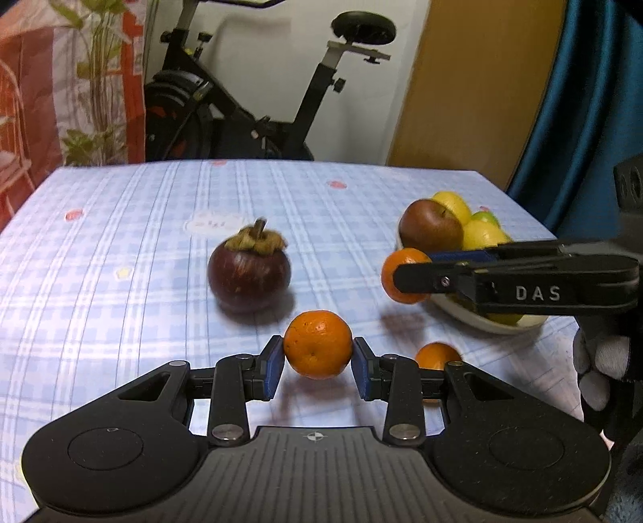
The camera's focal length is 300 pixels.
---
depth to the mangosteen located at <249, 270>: 188mm
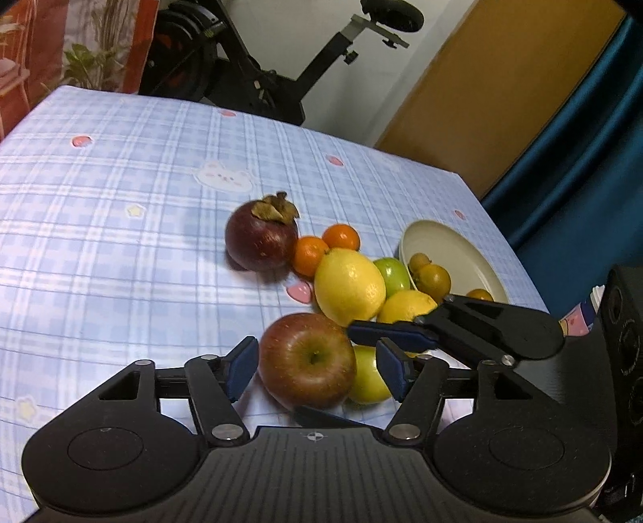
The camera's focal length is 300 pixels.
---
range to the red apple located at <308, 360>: 160mm
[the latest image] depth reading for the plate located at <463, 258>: 389mm
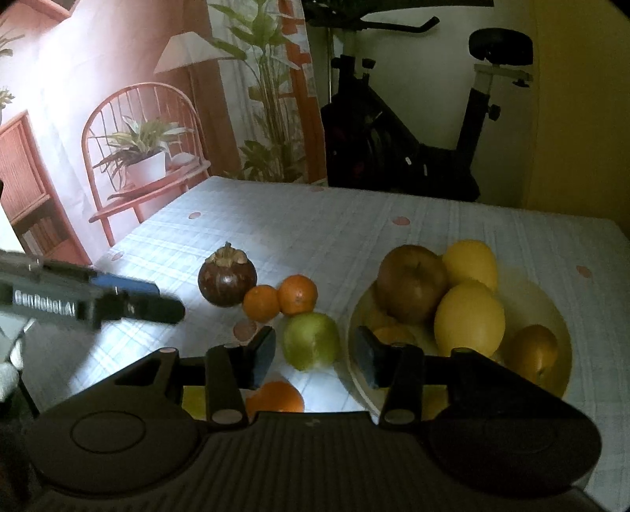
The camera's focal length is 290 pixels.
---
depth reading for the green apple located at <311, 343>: 205mm
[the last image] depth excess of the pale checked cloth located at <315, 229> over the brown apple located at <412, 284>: 191mm
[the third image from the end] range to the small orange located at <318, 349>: 134mm
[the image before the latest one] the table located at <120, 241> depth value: 201mm
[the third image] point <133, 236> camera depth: 490mm
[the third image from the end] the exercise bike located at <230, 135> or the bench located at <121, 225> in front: The bench
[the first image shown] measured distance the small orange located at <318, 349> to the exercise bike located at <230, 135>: 1085mm
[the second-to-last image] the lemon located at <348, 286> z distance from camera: 212mm
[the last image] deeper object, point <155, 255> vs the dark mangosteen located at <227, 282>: Point <155, 255>
